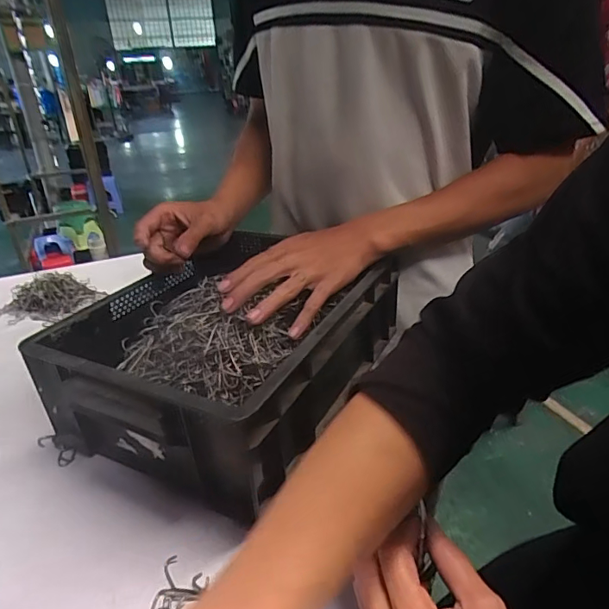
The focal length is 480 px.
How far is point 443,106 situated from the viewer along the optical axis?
0.517m

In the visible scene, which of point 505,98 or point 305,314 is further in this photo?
point 505,98

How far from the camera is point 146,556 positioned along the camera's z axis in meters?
0.357

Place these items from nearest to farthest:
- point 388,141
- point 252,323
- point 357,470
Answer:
point 357,470
point 252,323
point 388,141

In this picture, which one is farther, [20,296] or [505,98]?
[20,296]

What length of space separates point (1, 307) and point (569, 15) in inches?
32.04

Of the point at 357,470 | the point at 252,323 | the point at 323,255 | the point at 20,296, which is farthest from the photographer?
the point at 20,296

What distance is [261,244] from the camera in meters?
0.654

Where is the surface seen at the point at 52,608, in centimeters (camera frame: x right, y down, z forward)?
(-17.2, 20.7, 32.9)

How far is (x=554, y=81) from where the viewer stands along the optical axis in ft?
1.591

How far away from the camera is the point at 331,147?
1.761 ft

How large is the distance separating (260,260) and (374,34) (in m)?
0.247

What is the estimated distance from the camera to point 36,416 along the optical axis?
0.506 metres

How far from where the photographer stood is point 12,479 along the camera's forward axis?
17.30 inches

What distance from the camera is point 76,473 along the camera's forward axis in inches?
17.46

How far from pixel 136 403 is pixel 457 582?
0.795 feet

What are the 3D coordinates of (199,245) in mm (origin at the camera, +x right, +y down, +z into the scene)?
(-120, -68, 553)

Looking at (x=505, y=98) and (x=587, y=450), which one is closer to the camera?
(x=587, y=450)

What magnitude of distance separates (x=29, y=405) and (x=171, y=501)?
238 mm

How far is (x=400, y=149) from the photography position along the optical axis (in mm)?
539

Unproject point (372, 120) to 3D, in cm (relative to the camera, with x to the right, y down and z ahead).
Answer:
(7.5, -20.4, 53.5)

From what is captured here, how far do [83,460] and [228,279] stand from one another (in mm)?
218

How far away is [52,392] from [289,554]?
31.3 centimetres
